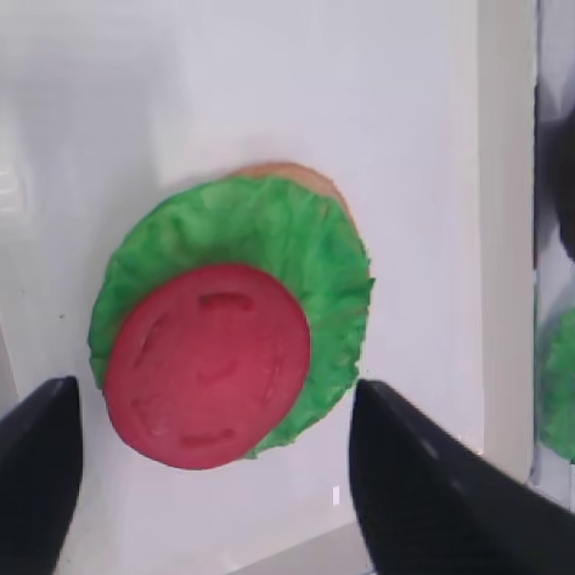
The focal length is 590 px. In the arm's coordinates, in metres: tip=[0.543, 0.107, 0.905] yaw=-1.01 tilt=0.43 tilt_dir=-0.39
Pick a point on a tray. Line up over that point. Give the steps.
Tray: at (187, 97)
Going straight down, the gripper lands at: (115, 309)
Offset right in the picture ~ 0.032 m
Offset up in the picture ~ 0.077 m
Picture right, in the arm's axes = (cos(yaw), sin(yaw)) = (cos(-1.01), sin(-1.01)) = (0.532, -0.847)
Picture up, in the arm's axes = (-sin(yaw), cos(yaw)) = (0.847, 0.532)
Move = offset right * picture right + offset up * picture up = 0.032 * (0.532, -0.847) + 0.077 * (0.847, 0.532) = (0.082, 0.014) m
Goal = tip + move = (0.543, 0.107) + (0.082, 0.014) = (0.625, 0.121) m
Distance to move = sqrt(0.082**2 + 0.014**2) = 0.083 m
Already lined up (within 0.02 m)? 0.083 >= 0.02, so no
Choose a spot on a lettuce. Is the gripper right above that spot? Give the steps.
Lettuce: at (309, 242)
Going straight down, the gripper lands at: (115, 309)
Offset right in the picture ~ 0.077 m
Offset up in the picture ~ 0.021 m
Picture right, in the arm's axes = (cos(yaw), sin(yaw)) = (cos(-1.01), sin(-1.01)) = (0.532, -0.847)
Picture up, in the arm's axes = (-sin(yaw), cos(yaw)) = (0.847, 0.532)
Move = offset right * picture right + offset up * picture up = 0.077 * (0.532, -0.847) + 0.021 * (0.847, 0.532) = (0.059, -0.054) m
Goal = tip + move = (0.543, 0.107) + (0.059, -0.054) = (0.602, 0.053) m
Distance to move = sqrt(0.059**2 + (-0.054)**2) = 0.080 m
Lined up (within 0.02 m)? 0.080 >= 0.02, so no
